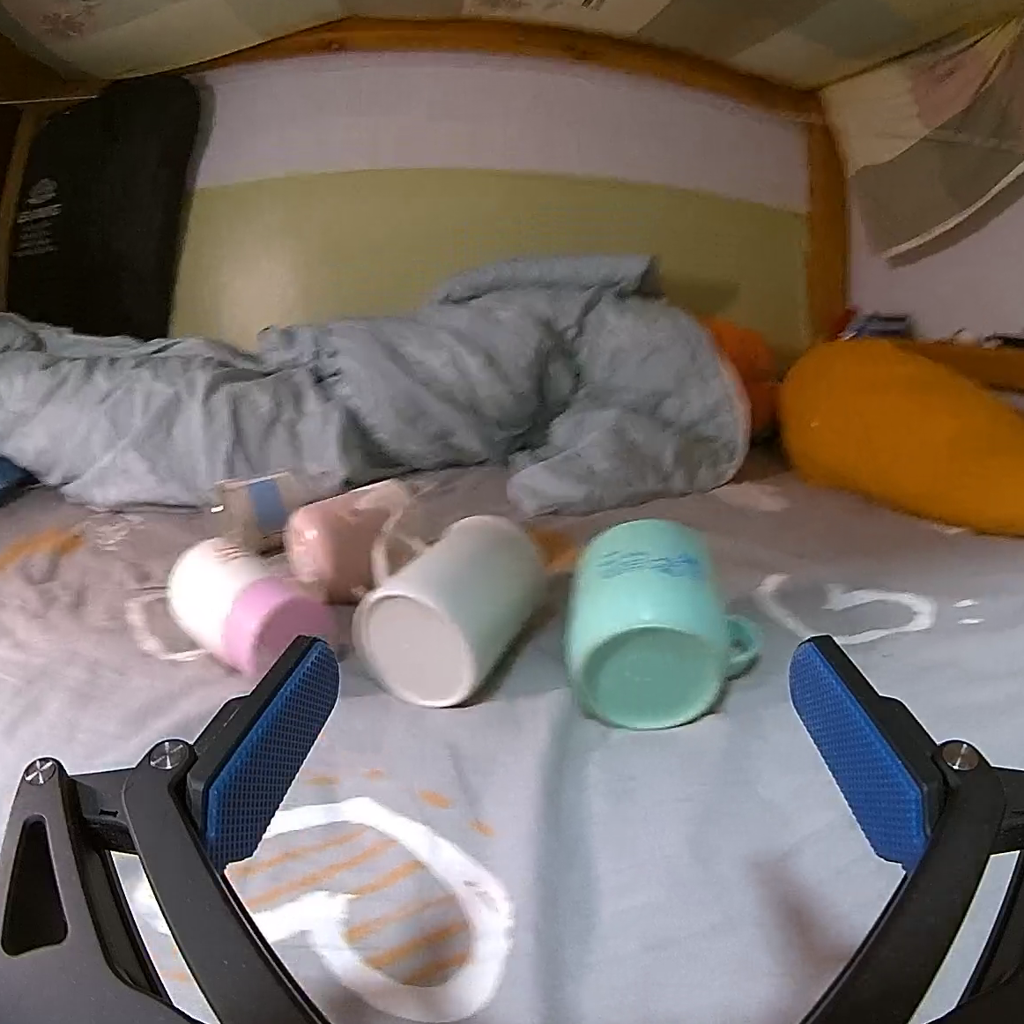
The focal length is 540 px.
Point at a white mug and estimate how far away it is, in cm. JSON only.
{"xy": [432, 633], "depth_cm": 26.3}
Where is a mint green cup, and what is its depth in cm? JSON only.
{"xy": [656, 649], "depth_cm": 24.5}
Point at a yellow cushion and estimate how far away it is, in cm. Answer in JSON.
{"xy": [882, 422], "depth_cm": 64.0}
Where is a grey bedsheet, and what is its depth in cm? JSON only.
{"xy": [671, 879], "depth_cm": 15.9}
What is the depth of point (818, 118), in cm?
105.8
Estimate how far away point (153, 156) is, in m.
0.716
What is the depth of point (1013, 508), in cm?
48.5
